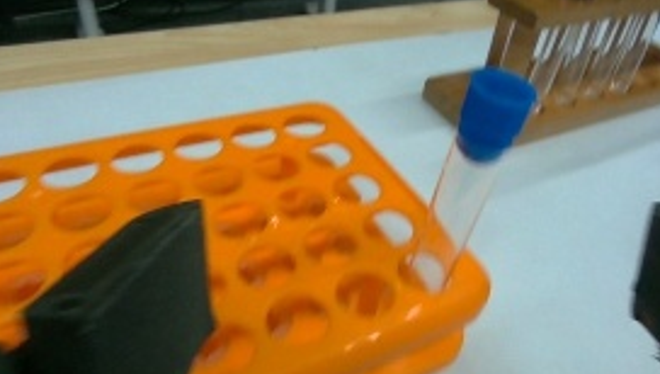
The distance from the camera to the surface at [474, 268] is 16.9 cm.
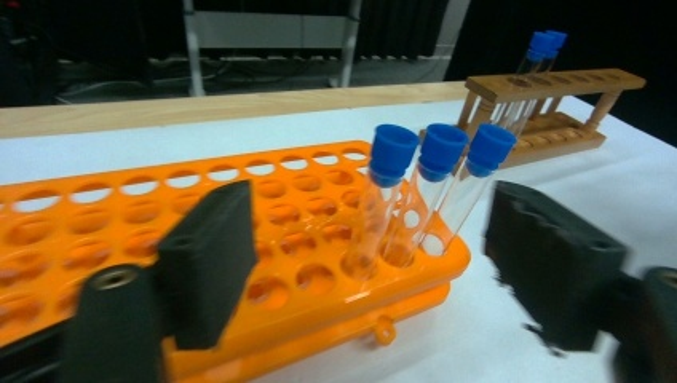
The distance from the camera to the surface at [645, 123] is 86.0 cm.
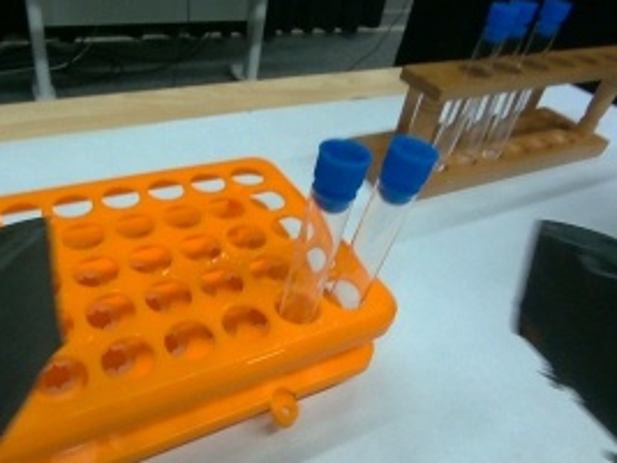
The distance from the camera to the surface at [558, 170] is 44.1 cm.
